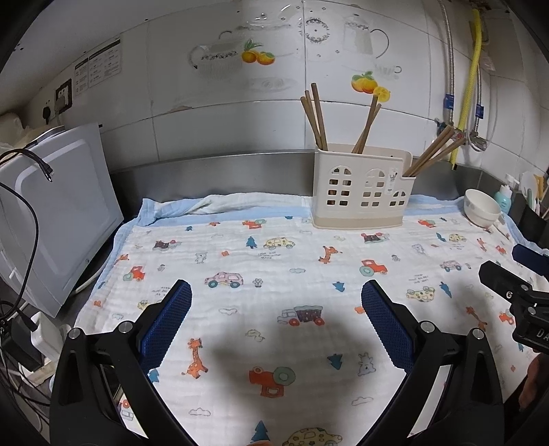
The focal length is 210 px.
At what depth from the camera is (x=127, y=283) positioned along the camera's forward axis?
258mm

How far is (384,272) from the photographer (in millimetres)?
277

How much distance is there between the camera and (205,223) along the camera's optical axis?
1.305 ft

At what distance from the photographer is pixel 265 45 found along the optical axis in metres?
0.30

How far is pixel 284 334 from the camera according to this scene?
20.9cm

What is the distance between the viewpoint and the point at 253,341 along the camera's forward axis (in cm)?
20.1

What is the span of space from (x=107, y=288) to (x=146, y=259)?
0.09 metres

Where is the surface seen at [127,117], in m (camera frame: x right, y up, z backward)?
(-0.339, 0.237, -0.347)

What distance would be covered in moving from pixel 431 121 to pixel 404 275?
41.9 centimetres

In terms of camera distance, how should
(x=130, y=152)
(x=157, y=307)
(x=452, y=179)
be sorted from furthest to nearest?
1. (x=452, y=179)
2. (x=130, y=152)
3. (x=157, y=307)

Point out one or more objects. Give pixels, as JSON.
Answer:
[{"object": "white appliance", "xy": [55, 206]}]

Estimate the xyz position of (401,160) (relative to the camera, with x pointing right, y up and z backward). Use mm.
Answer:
(207, 103, -296)

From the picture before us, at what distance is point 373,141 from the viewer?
0.43 metres

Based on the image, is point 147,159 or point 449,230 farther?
point 147,159

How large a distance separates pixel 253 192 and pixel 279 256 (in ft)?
0.55

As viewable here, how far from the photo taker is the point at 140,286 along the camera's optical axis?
25.6 centimetres

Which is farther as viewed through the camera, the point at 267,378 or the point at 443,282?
the point at 443,282

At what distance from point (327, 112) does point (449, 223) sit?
382 mm
